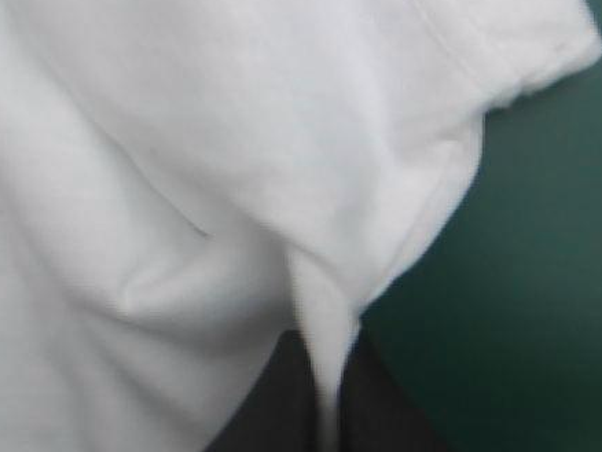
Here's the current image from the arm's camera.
Operator: How much distance separates the camera from the white cloth at column 83, row 177? Roughly is fine. Tell me briefly.
Robot: About 138mm from the camera.
Operator: distance from camera to the surface at column 385, row 221? Roughly is fine. Tell me briefly.
Robot: Looks like 133mm.
Operator: What depth would a depth sensor at the camera report for the surface at column 30, row 312? Roughly is fine. Tell me briefly.
Robot: It's 154mm away.
Operator: distance from camera to the surface at column 162, row 15? Roughly is fine. Tell me briefly.
Robot: Roughly 132mm from the viewpoint.
